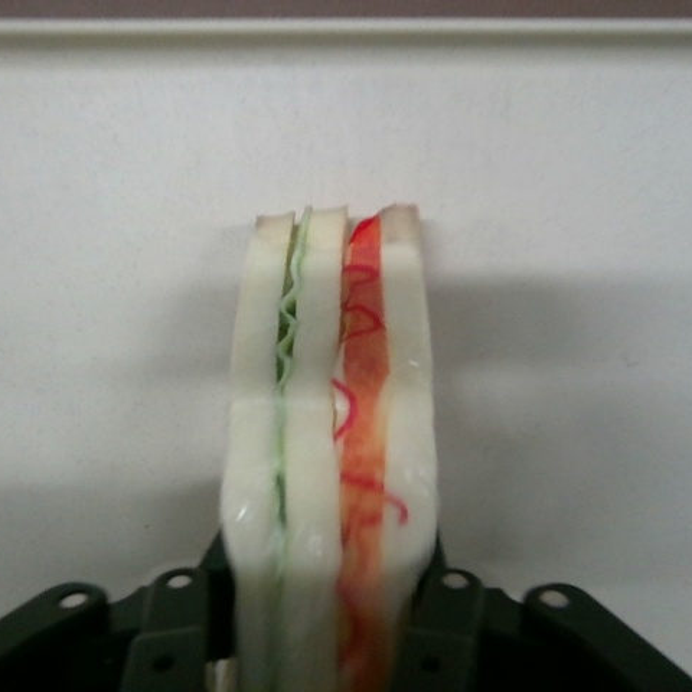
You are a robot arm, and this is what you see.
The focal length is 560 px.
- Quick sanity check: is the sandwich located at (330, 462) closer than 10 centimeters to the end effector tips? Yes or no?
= Yes.
